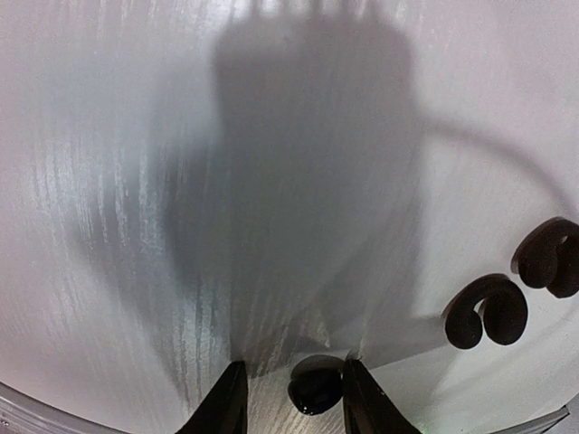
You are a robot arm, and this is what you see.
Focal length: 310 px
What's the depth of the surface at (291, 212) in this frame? 6 cm.
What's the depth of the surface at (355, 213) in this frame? 6 cm.
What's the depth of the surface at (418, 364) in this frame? 10 cm.
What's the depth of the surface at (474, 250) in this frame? 7 cm.
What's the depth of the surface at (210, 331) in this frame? 8 cm.
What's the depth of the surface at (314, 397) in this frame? 9 cm.
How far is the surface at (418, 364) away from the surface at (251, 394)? 6 cm.
